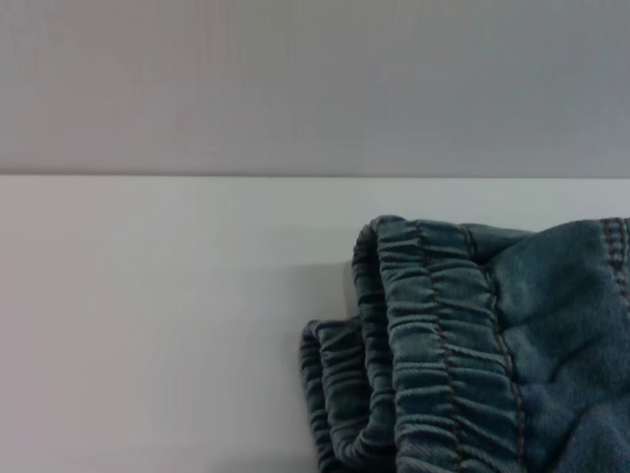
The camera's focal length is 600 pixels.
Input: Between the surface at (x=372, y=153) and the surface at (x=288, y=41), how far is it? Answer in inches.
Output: 3.5 inches
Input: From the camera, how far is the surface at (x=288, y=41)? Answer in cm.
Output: 30.6 centimetres
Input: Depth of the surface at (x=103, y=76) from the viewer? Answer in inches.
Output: 12.5 inches
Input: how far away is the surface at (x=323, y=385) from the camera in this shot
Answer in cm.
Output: 26.1 centimetres
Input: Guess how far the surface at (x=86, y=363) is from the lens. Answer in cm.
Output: 27.3 centimetres
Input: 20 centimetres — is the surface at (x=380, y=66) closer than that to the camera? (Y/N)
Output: N
